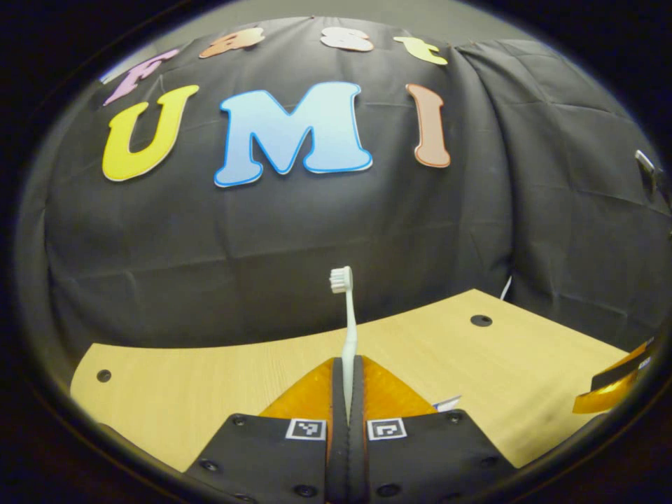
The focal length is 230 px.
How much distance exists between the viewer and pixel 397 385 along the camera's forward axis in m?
0.086

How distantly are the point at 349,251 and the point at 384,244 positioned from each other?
10.4 cm

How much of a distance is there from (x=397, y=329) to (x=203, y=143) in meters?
0.712

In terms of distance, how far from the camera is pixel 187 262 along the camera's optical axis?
0.465 metres

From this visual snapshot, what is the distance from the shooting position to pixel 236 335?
1.669 ft

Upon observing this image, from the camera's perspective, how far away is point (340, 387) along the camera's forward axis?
0.088 meters

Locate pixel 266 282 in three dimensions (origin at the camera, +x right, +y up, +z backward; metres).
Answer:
(-0.173, -0.085, -0.533)

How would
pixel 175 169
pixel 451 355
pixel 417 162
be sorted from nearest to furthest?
pixel 451 355, pixel 175 169, pixel 417 162

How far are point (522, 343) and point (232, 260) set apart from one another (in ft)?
2.254

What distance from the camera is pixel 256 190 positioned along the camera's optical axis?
51.2 centimetres

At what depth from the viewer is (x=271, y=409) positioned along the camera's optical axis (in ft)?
0.214

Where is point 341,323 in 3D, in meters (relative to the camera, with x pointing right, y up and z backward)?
(0.013, -0.227, -0.602)

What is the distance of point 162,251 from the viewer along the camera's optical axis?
439 mm

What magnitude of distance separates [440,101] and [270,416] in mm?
937

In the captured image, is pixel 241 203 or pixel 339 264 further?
pixel 339 264

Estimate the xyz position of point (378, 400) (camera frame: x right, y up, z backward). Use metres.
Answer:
(0.017, -0.071, -0.074)

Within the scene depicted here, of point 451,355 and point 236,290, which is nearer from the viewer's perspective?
point 451,355

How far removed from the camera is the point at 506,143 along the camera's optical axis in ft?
2.036

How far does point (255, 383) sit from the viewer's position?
0.299 m

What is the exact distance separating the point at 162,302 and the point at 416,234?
74.7cm

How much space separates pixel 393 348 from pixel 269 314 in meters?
0.323

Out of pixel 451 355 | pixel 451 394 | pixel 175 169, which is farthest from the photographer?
pixel 175 169

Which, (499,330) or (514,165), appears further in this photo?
(514,165)
